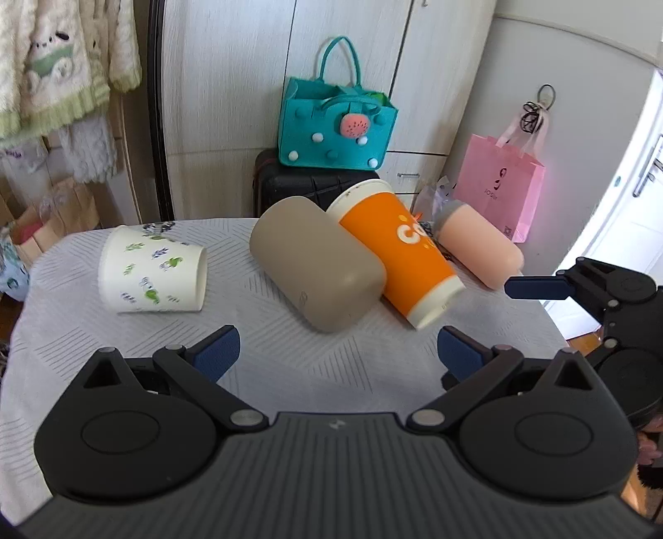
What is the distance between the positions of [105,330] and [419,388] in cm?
27.1

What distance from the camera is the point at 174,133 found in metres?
0.770

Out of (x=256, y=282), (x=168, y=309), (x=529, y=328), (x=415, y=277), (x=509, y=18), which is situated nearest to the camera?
(x=168, y=309)

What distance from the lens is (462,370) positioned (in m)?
0.114

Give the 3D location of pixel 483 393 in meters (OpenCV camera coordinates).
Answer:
(0.037, 0.035, 0.066)

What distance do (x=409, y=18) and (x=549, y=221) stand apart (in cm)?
75.5

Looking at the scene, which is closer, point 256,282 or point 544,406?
point 544,406

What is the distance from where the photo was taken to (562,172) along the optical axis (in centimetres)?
68.7

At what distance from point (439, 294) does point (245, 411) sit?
0.689 ft

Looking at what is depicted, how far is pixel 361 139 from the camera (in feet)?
2.531

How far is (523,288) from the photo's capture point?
0.203 m

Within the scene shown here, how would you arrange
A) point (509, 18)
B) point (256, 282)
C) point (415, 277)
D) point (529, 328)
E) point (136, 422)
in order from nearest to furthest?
point (136, 422), point (415, 277), point (256, 282), point (529, 328), point (509, 18)

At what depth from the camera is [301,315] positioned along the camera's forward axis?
0.266 meters

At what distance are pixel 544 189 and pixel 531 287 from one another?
2.514 feet

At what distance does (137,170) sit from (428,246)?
111.9cm

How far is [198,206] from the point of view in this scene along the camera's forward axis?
0.972 m

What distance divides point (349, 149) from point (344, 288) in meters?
0.650

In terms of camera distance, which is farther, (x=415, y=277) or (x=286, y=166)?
(x=286, y=166)

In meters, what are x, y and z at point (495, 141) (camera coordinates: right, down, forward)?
(0.529, -0.375, 0.878)

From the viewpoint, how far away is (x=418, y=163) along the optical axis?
1.164 meters

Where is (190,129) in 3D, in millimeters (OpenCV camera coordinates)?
(-428, -367, 785)

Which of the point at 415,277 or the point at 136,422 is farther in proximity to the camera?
the point at 415,277

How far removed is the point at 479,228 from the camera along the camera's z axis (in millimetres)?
335
